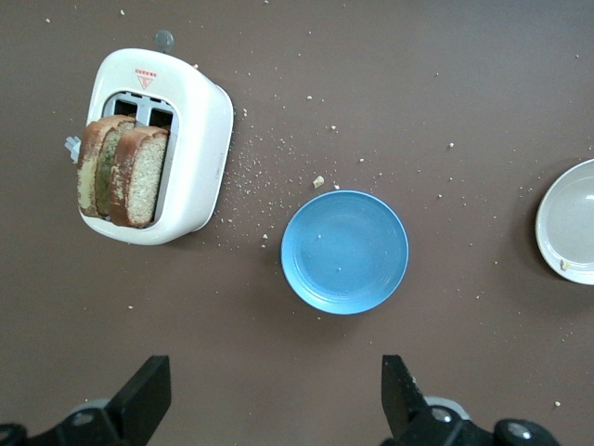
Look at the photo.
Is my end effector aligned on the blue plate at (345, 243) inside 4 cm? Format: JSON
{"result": false}
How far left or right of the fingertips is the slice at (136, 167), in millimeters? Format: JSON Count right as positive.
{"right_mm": -148}
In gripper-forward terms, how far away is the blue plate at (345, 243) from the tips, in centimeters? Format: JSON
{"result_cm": 41.0}
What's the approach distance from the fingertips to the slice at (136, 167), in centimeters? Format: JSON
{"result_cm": 19.3}
